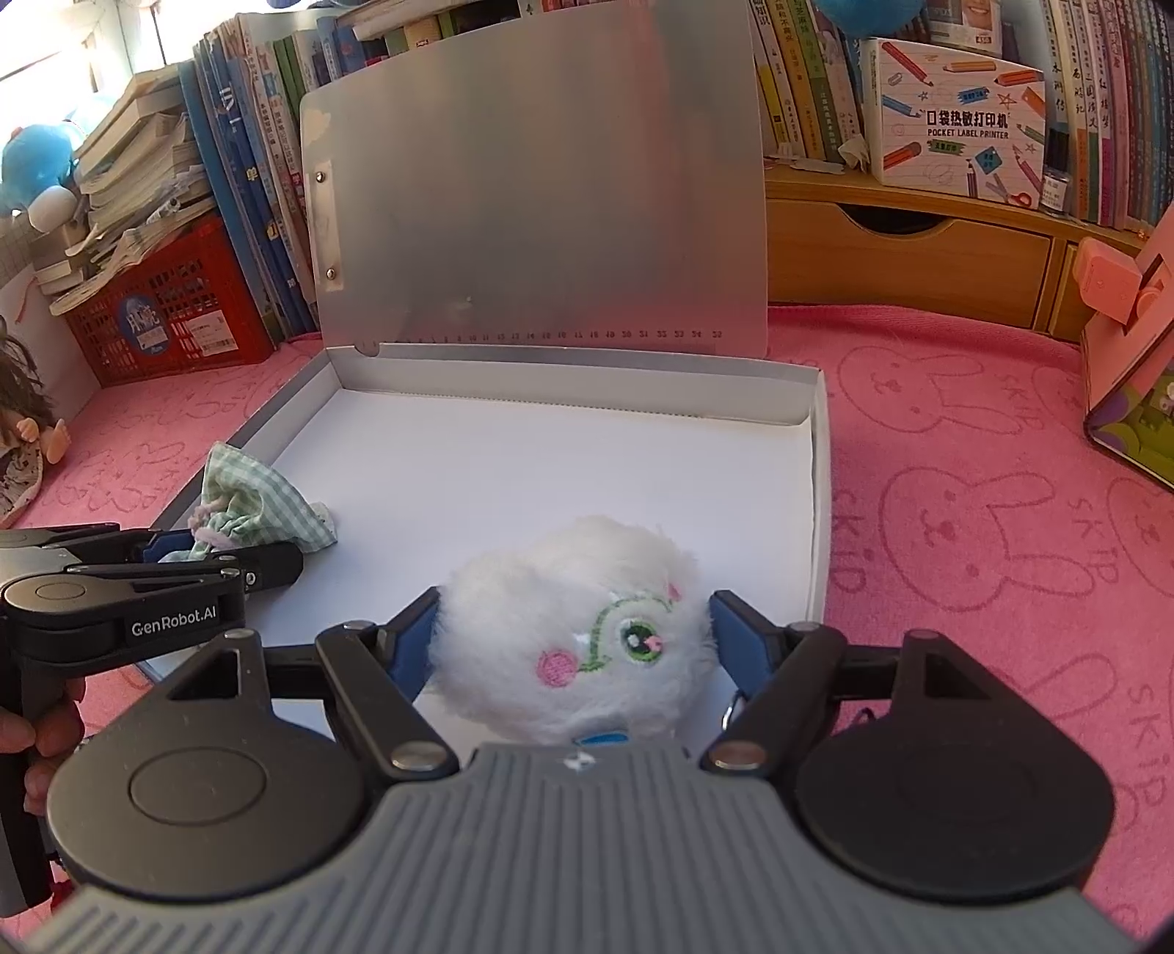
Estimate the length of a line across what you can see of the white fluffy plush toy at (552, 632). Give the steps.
Real size ≈ 6.4 cm
Endpoints: (430, 641), (712, 621)
Size in the image = sqrt((712 - 430)^2 + (641 - 621)^2) = 283 px
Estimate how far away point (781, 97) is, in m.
0.277
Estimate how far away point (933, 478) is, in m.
0.209
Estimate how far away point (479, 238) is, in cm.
31.2
